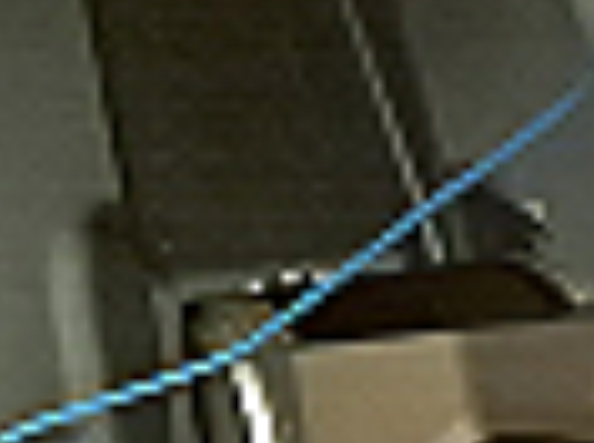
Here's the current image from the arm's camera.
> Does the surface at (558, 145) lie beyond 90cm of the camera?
no
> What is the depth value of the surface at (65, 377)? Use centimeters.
38.7cm
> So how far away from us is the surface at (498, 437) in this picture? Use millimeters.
314mm
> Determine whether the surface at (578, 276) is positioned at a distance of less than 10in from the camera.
no
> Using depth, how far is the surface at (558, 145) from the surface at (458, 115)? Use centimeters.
6.9cm
